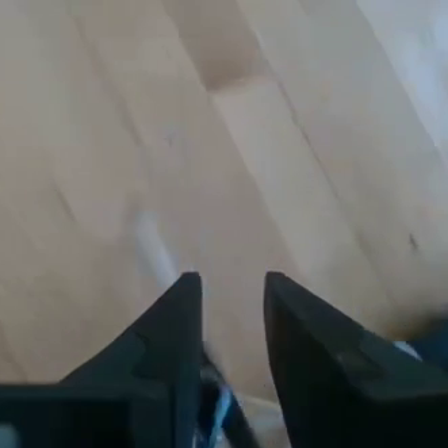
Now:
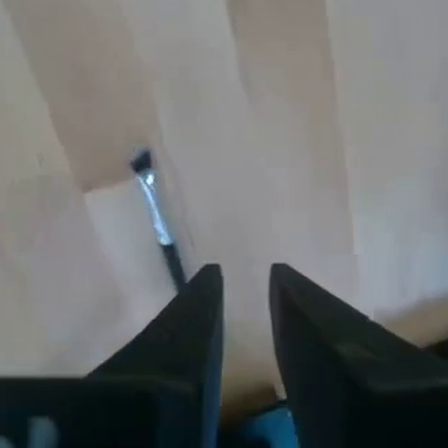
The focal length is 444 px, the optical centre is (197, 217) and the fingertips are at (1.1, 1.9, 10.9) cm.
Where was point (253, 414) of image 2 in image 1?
[431, 336]
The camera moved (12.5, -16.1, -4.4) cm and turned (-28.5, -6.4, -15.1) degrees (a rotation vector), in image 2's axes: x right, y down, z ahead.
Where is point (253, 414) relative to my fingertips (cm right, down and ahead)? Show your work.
Same point in image 1: (431, 336)
Lens distortion: small
Without the rotation = (431, 336) rotated by (28.5, 6.4, 15.1) degrees = (476, 179)
Shift in y = 179 − 414 = -235 px
Pixels from centre = 179 − 217 = -38 px
Depth = (focal length × move down − pixels from centre × move ahead) / shift = (444 × (-16.1) − (-38) × (-4.4)) / (-235) = (-7148.4 − 167.2) / (-235) = -7315.6 / (-235) = 31.1 cm
Right of the camera = (x − centre x) × depth / focal length = (253 − 197) × 31.1 / 444 = 3.9 cm
Down from the camera = (y − centre y) × depth / focal length = (414 − 217) × 31.1 / 444 = 13.8 cm
Offset = (right, down, depth) − fingertips = (3.9, 13.8, 31.1) − (1.1, 1.9, 10.9) = (2.8, 11.9, 20.2) cm
Between the fingers? no
